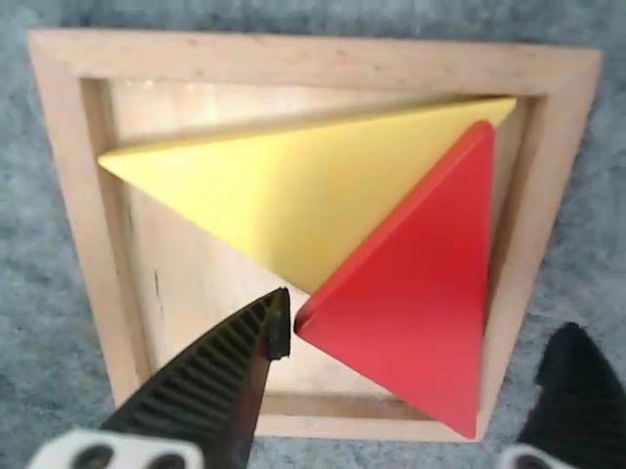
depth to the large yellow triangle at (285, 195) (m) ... 0.11
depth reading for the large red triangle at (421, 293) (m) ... 0.11
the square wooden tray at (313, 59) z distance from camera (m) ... 0.10
